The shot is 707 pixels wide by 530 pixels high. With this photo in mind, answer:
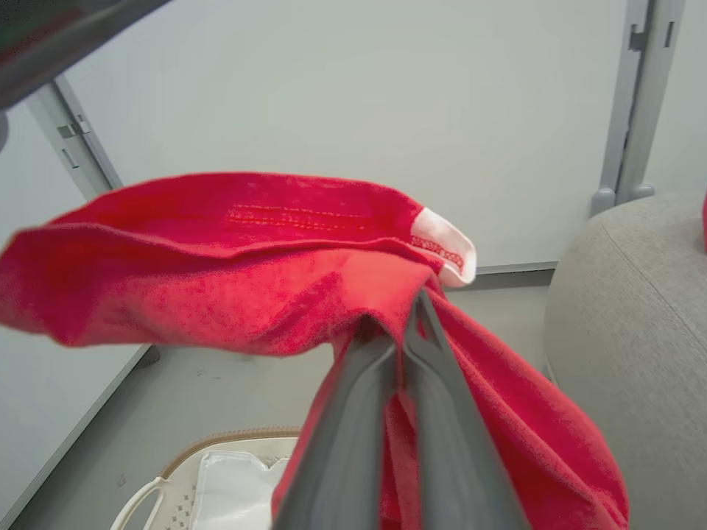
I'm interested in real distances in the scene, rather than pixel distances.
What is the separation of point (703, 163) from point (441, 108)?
0.483m

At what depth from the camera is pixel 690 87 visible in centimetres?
51.8

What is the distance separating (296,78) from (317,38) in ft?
0.238

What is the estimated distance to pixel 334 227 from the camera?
0.414 feet

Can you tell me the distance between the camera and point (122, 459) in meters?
0.665

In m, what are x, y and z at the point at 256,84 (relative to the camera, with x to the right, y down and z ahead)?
(-0.166, -0.314, 0.638)

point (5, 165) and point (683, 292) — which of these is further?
point (5, 165)

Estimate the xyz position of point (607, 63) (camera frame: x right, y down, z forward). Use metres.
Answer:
(0.402, -0.320, 0.527)

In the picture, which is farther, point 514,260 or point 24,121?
point 514,260

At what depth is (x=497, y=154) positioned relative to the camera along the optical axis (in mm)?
635

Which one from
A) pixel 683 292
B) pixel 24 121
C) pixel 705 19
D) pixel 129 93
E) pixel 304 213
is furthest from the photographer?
pixel 129 93

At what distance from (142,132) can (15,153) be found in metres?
0.206

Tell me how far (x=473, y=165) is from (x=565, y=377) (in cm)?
40.3

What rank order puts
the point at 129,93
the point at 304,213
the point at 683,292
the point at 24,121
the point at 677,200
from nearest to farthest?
the point at 304,213
the point at 683,292
the point at 677,200
the point at 24,121
the point at 129,93

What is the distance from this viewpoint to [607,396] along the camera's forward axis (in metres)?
0.310

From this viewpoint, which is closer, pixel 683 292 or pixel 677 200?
pixel 683 292

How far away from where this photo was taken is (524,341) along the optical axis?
0.676m

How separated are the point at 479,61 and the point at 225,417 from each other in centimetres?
76.4

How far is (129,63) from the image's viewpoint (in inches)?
25.63

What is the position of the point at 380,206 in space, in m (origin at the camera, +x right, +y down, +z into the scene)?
(0.010, -0.020, 0.125)

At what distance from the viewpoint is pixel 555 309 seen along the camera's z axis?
44.6 centimetres

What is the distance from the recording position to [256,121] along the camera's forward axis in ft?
2.220

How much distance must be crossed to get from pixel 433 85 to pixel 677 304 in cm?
48.3
